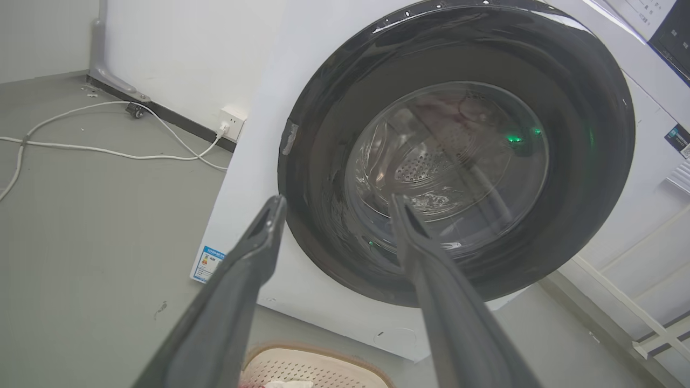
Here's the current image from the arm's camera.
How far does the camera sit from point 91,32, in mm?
862
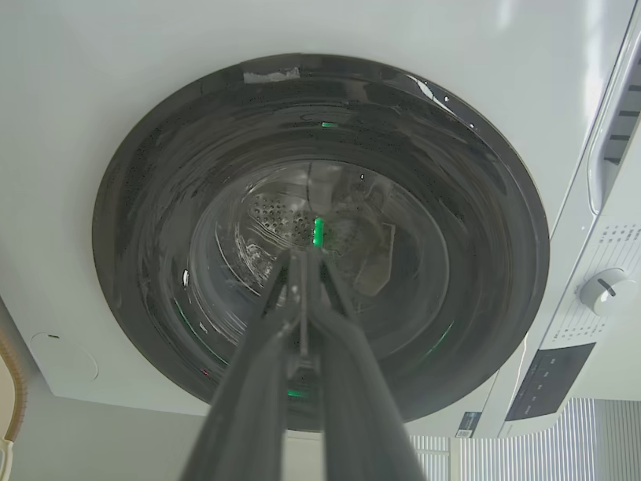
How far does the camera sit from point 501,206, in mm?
364
